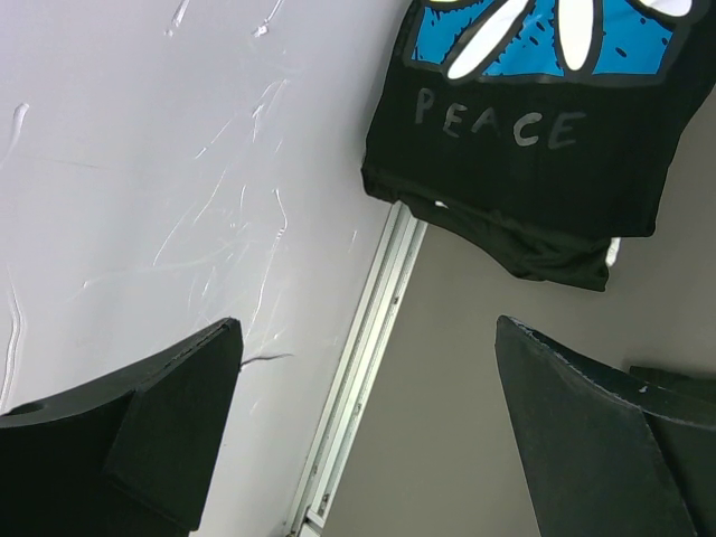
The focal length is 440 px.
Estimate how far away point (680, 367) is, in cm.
31.7
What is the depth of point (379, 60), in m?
0.402
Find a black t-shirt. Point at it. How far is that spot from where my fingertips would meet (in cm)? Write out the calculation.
Where the fingertips would meet: pixel (366, 325), depth ≈ 14.9 cm
Black t-shirt: pixel (540, 112), depth ≈ 31.8 cm
Ahead = object depth - fingertip depth = 31.8 - 14.9 = 16.9 cm
Right of the fingertips ≈ 12.9 cm
Down from the fingertips ≈ -13.4 cm
Straight-line distance = √(ahead² + right² + down²) = √(16.9² + 12.9² + (-13.4)²) = 25.1 cm
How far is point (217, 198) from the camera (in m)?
0.307
